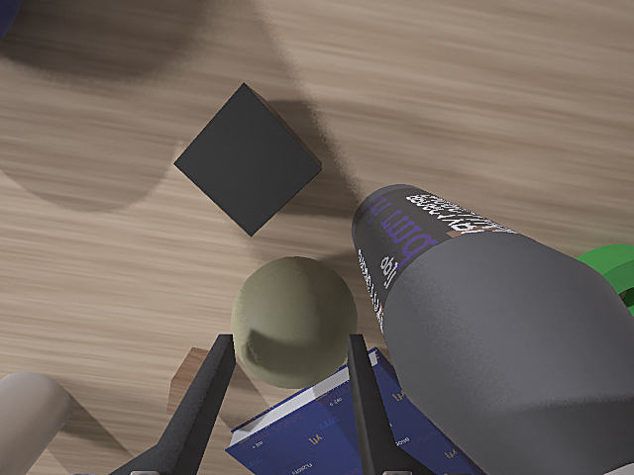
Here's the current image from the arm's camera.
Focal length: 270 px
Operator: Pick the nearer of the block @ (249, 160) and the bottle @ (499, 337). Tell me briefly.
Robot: The nearer to the camera, of the block @ (249, 160) and the bottle @ (499, 337), is the bottle.
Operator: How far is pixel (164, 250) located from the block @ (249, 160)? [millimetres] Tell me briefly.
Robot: The Euclidean distance from pixel (164, 250) to the block @ (249, 160) measures 100 mm.
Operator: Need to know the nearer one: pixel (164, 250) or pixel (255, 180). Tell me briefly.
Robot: Between pixel (164, 250) and pixel (255, 180), the one closer to the camera is pixel (255, 180).
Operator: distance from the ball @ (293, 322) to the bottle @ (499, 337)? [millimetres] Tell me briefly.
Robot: The bottle @ (499, 337) lies at a distance from the ball @ (293, 322) of about 80 mm.
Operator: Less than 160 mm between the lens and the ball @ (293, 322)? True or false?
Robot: True
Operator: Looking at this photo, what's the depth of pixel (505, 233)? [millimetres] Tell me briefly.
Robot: Pixel (505, 233) appears at a camera distance of 70 mm.
